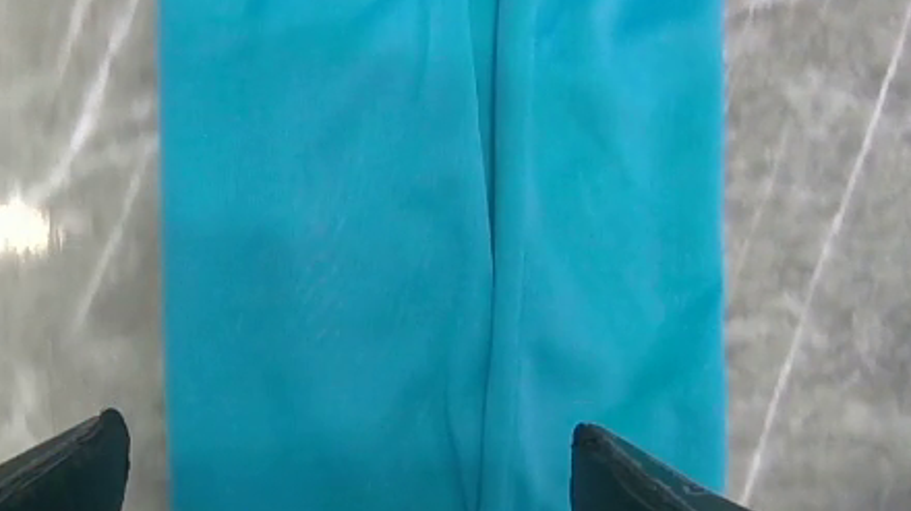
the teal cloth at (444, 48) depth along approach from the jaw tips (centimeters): 16.8
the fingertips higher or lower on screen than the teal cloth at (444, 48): lower
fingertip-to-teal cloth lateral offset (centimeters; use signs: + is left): -2.6
